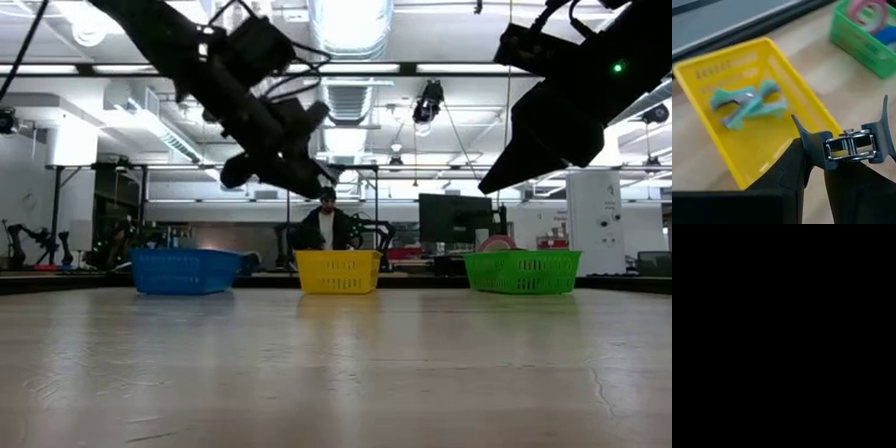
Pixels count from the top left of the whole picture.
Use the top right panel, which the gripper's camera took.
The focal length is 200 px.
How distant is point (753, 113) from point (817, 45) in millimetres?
184

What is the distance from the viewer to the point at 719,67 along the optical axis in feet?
0.802

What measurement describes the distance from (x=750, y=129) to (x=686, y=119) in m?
0.083

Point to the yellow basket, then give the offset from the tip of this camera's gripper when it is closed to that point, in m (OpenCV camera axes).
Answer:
(710,67), offset (-0.101, -0.071, 0.129)

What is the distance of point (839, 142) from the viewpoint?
7.2 centimetres

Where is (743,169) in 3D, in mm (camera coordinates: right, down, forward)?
(-47, 66, 234)

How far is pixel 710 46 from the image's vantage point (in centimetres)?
30.8

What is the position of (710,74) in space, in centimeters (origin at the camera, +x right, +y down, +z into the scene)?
(-8.6, -4.4, 24.2)

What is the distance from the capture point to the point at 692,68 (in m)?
0.225

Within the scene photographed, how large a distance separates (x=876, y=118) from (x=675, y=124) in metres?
0.280

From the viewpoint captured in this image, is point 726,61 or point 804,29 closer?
point 726,61

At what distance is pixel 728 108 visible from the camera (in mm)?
264

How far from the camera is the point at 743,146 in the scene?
0.812 ft

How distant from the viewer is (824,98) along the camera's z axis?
0.311 m

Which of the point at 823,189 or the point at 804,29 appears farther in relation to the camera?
the point at 804,29

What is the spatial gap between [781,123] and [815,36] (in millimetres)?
191

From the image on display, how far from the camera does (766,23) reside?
341 millimetres
